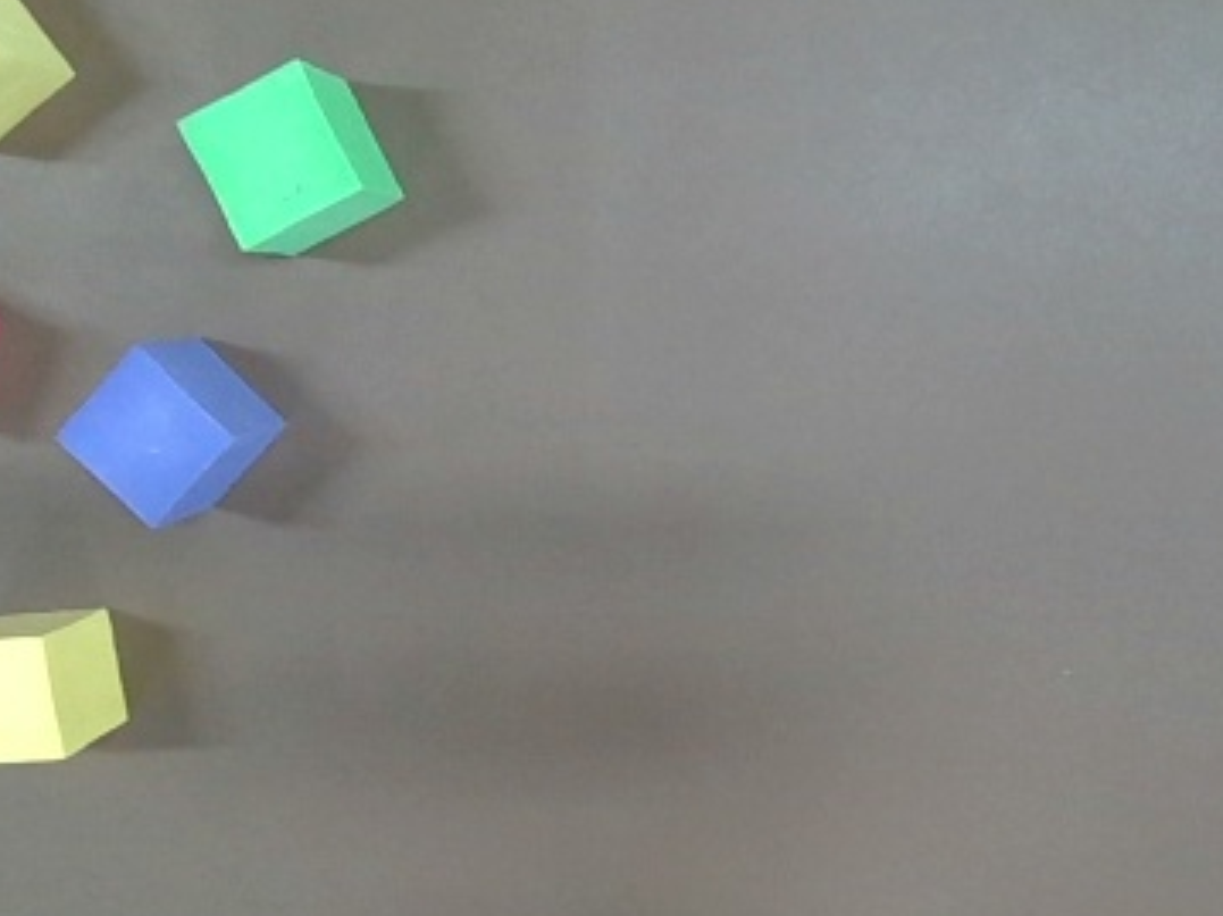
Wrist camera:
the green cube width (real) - 73mm
